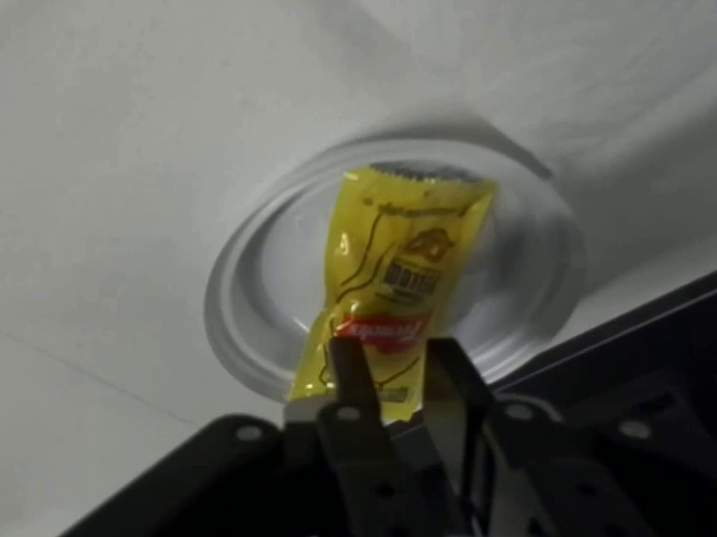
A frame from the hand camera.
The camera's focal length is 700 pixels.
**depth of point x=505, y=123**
0.160 m.

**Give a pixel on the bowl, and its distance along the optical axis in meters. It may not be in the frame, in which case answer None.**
x=282, y=267, 0.180 m

